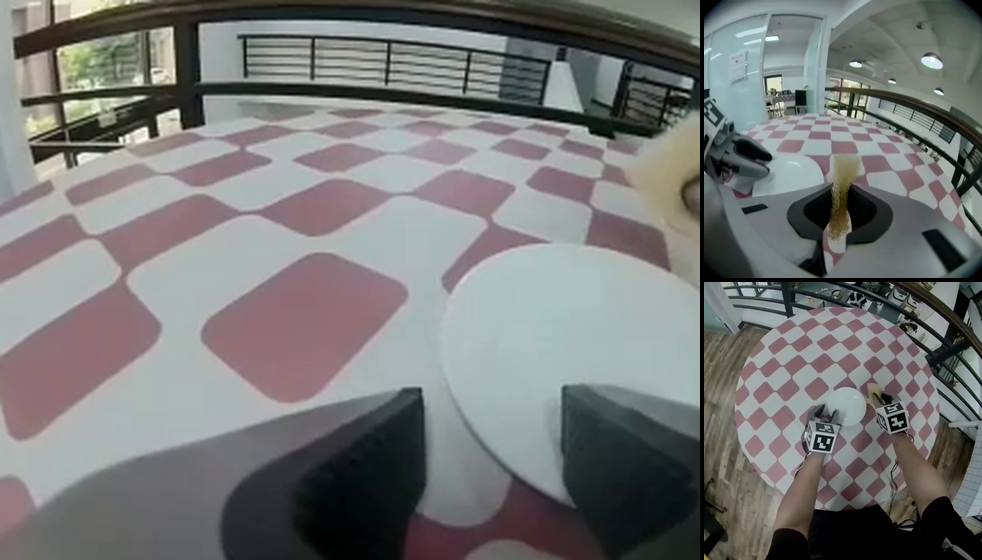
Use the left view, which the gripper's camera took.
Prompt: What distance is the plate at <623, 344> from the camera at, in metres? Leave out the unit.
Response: 0.122

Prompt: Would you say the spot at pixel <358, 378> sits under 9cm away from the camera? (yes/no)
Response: No.

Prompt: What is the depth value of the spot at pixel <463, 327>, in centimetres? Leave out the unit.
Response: 14.7

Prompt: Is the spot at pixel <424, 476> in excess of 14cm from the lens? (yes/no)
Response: No.

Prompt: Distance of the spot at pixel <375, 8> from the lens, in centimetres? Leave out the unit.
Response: 59.8

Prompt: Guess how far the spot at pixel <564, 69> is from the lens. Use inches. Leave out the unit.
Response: 146.0

